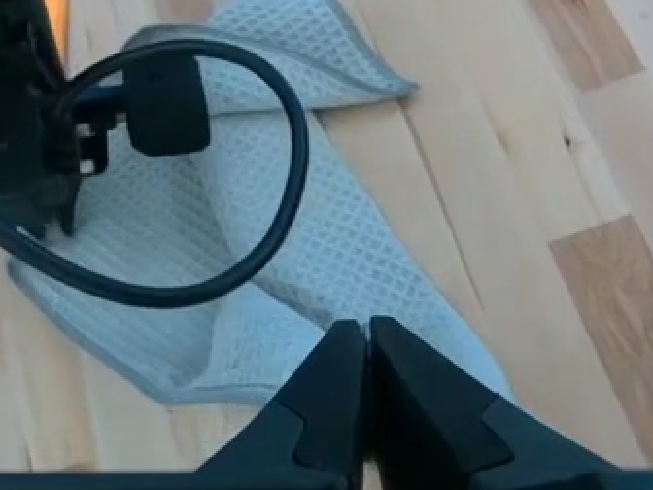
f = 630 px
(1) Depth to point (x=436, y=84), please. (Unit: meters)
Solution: 0.369
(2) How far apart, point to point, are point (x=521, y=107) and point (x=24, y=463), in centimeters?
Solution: 33.8
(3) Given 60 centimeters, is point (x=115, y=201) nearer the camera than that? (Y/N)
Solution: Y.
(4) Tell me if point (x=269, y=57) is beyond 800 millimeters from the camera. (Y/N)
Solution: N.
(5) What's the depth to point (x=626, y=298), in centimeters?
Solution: 31.9
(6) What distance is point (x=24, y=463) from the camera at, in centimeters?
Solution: 33.7
